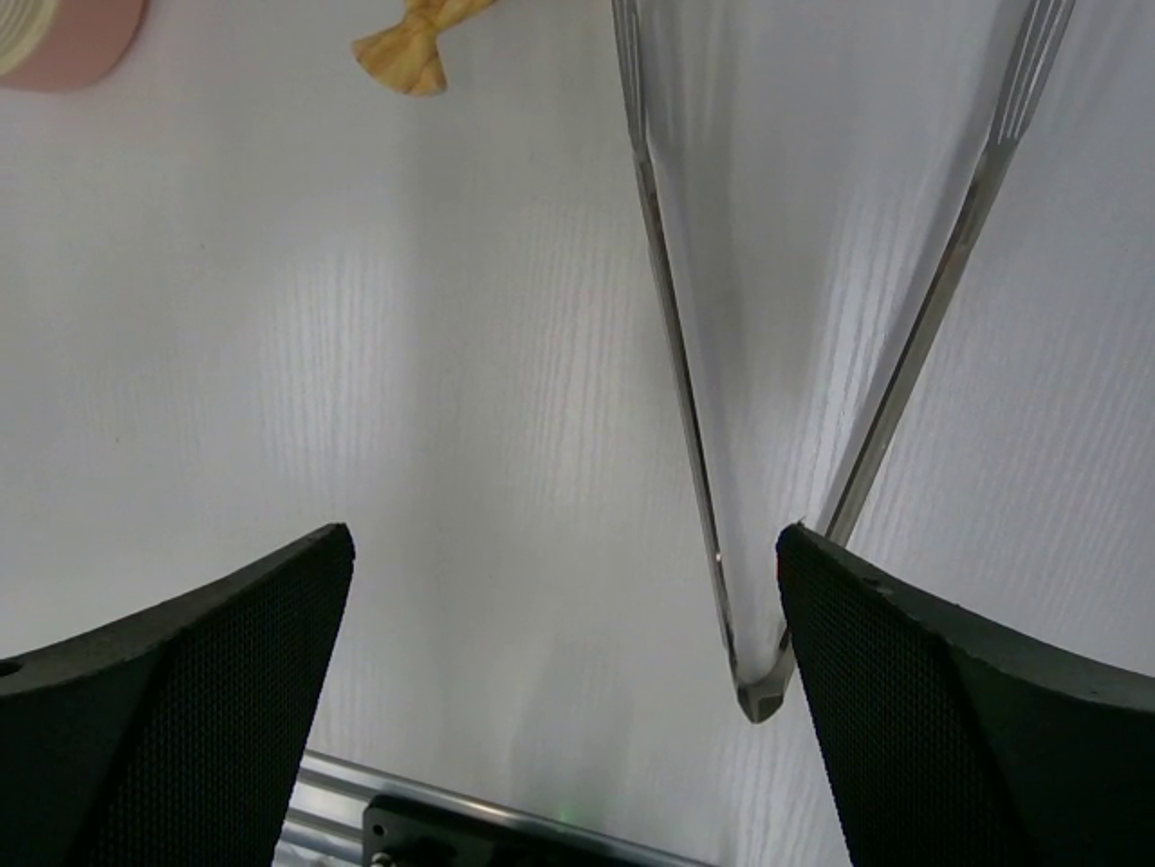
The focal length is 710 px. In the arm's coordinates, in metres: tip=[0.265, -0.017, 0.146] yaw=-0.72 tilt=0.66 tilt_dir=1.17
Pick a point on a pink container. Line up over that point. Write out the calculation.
Pink container: at (58, 44)
Going straight down, the gripper lands at: (645, 406)
Error right in the picture ~ -0.218 m
Error up in the picture ~ 0.131 m
Picture right, in the arm's axes = (cos(yaw), sin(yaw)) = (cos(-0.72), sin(-0.72)) = (0.752, -0.659)
Picture up, in the arm's axes = (-sin(yaw), cos(yaw)) = (0.659, 0.752)
Move = error right * picture right + error up * picture up = -0.218 * (0.752, -0.659) + 0.131 * (0.659, 0.752) = (-0.078, 0.242) m
Target = tip + move = (0.265, -0.017) + (-0.078, 0.242) = (0.187, 0.225) m
Distance to move = sqrt((-0.078)**2 + 0.242**2) = 0.254 m
Already lined up (within 0.02 m)? 0.254 >= 0.02, so no
